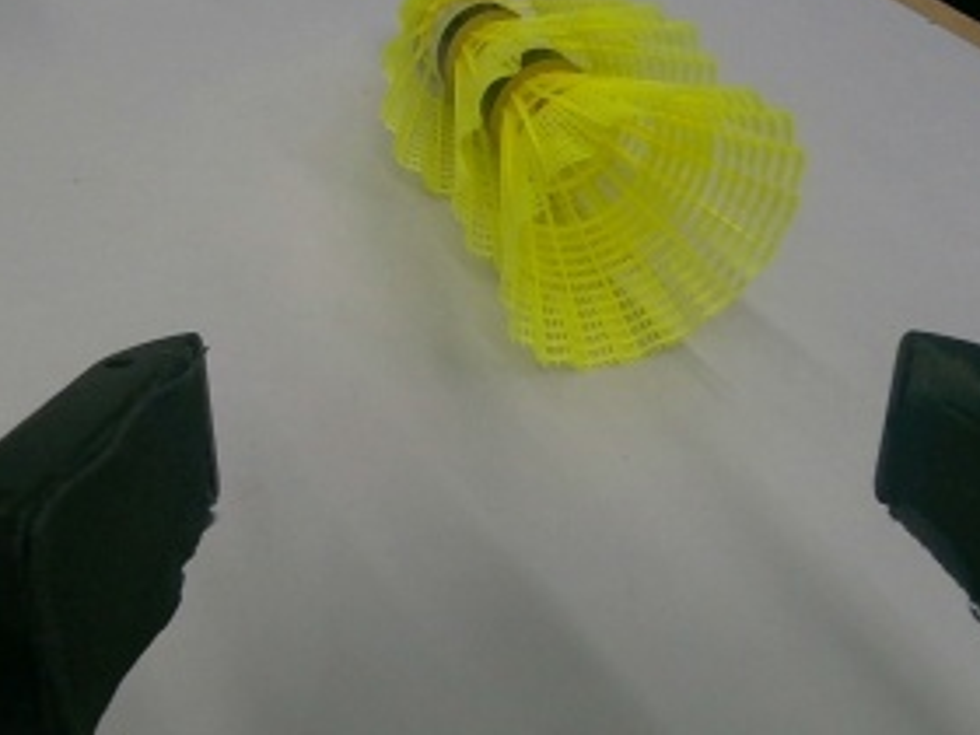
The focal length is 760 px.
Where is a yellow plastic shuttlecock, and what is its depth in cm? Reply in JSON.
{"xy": [610, 236], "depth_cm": 18.1}
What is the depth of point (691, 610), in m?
0.134
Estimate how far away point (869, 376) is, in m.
0.182
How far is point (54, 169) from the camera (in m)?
0.177
